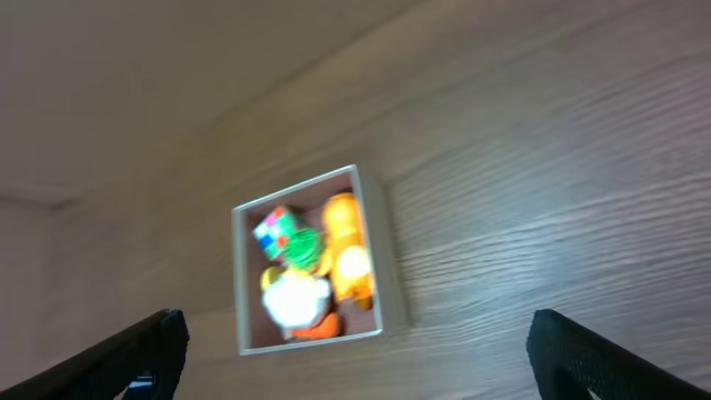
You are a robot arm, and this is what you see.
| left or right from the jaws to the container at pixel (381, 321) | Right. |
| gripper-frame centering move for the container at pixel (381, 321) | Right: 2.9 cm; down: 19.8 cm. |
